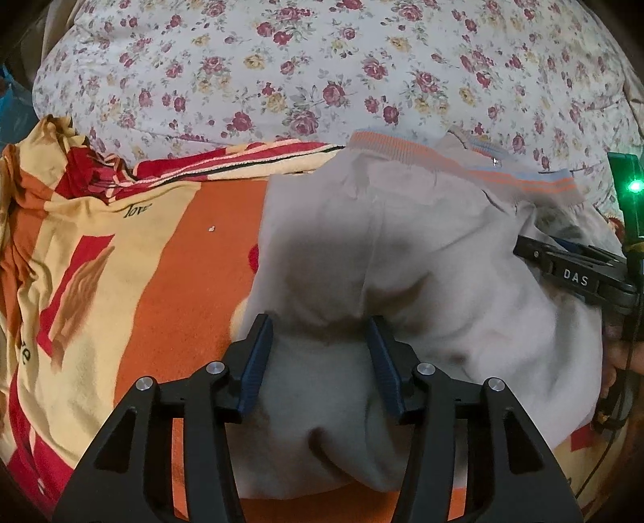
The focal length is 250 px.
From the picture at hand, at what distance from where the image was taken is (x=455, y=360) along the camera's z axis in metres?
0.106

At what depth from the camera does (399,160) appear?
19.0 cm

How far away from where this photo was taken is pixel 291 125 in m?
0.250

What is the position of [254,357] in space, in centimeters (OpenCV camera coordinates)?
(-2.4, 3.5, 8.6)

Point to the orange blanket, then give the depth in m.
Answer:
(169, 282), 0.159 m

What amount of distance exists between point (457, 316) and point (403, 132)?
226 mm

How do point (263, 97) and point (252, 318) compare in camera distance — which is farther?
point (263, 97)

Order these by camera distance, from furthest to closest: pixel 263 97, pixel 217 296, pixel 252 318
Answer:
pixel 263 97 → pixel 217 296 → pixel 252 318

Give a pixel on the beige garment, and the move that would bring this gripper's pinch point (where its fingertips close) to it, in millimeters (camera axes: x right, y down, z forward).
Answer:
(403,258), offset (47, -38, 1)

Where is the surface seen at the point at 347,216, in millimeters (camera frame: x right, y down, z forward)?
(17, -29, 147)

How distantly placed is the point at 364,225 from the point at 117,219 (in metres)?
0.285

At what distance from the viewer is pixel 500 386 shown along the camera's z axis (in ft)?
0.199

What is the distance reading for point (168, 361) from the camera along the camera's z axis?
12.4cm

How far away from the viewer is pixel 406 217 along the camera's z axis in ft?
0.495

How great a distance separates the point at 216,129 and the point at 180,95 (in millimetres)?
78

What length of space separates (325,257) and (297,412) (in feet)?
0.262

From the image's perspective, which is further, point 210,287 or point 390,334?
point 210,287

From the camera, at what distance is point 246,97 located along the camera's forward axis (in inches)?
9.16

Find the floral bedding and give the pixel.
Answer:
(322, 73)

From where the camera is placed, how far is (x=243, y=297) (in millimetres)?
156
